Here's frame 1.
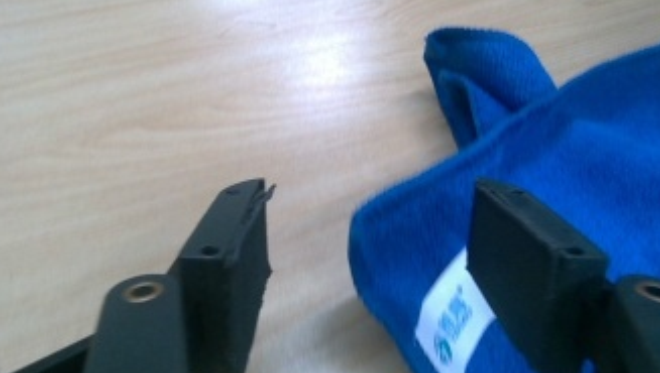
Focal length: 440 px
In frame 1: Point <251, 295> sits 0.08 m from the camera.
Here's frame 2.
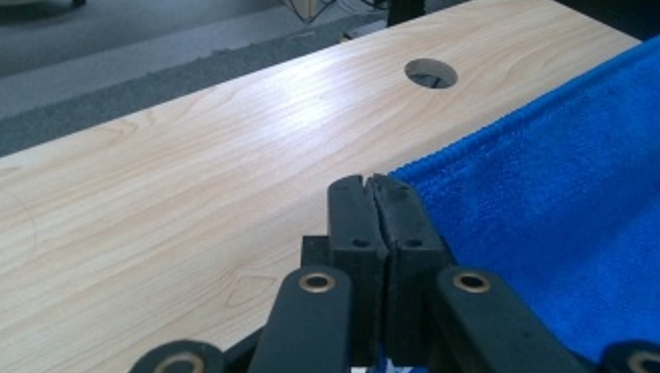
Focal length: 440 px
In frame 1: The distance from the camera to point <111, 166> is 0.16 m.
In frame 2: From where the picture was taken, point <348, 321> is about 0.06 m away.
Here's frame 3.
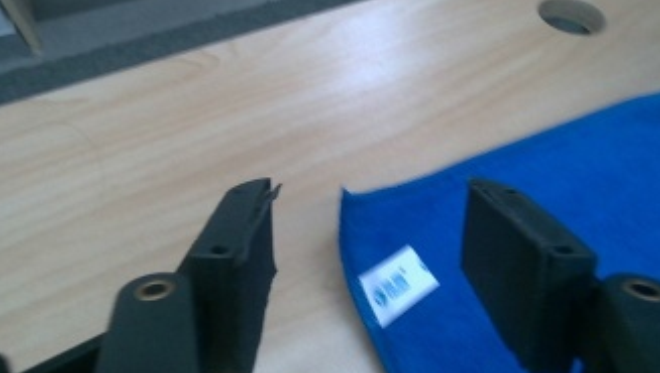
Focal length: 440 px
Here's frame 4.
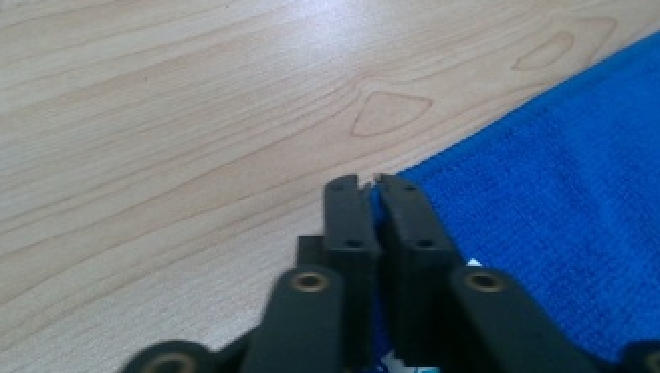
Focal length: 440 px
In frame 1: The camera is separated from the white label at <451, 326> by 0.13 m.
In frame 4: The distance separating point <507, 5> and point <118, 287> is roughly 0.17 m.
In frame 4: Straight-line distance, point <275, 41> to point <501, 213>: 0.09 m.
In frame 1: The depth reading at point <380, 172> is 0.18 m.
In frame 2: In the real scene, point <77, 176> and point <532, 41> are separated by 0.44 m, point to point.
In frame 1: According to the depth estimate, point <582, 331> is 0.07 m from the camera.
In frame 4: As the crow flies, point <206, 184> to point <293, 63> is 0.05 m.
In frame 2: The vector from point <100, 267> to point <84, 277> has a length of 0.01 m.
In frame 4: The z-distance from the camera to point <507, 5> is 0.18 m.
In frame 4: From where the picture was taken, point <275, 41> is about 0.15 m away.
